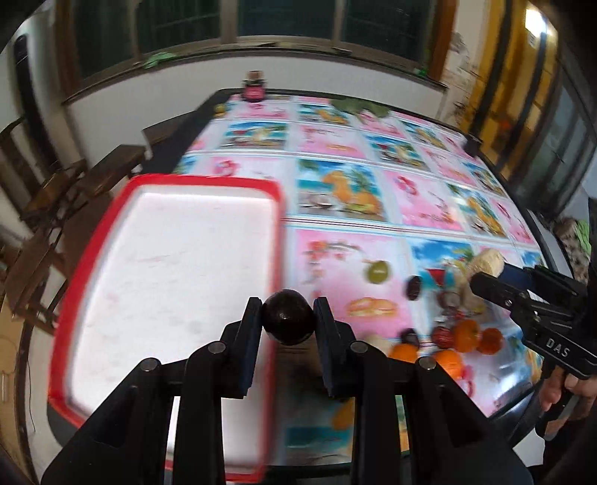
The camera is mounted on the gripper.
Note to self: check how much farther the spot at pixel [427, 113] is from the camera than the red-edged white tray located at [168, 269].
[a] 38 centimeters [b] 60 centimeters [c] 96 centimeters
c
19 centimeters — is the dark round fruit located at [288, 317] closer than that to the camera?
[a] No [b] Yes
b
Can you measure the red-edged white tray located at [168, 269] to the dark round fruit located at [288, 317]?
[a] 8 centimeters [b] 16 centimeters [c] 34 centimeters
b
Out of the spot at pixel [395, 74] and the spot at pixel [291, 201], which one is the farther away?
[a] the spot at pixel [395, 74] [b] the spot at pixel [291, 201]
a
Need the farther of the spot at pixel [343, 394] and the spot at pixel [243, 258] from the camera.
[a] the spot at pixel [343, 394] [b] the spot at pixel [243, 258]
b
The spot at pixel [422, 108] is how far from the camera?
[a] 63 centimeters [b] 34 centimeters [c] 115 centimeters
c
